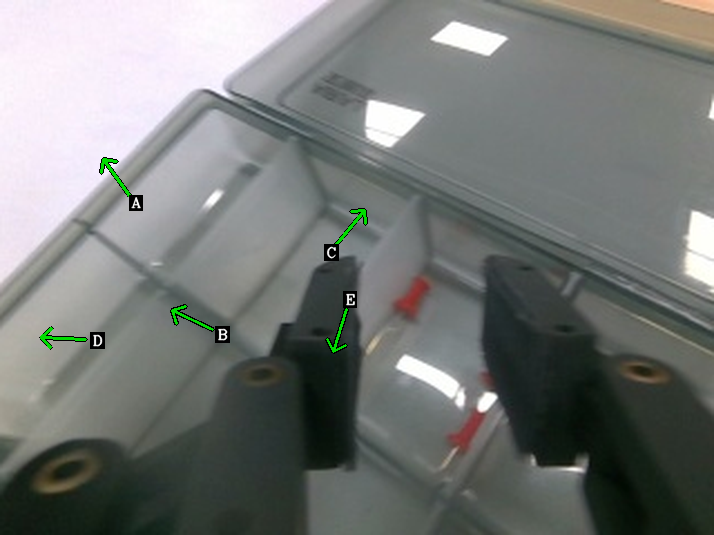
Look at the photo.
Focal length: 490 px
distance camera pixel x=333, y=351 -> 7.6 cm, roughly.
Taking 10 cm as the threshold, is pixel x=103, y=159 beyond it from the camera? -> yes
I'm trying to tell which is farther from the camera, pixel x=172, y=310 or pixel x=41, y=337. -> Pixel x=41, y=337 sits farther back.
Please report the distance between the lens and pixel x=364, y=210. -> Around 18.9 cm.
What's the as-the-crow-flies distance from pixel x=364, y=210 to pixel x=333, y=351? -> My estimate is 11.8 cm.
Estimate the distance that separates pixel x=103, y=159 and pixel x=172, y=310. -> The distance is about 12.3 cm.
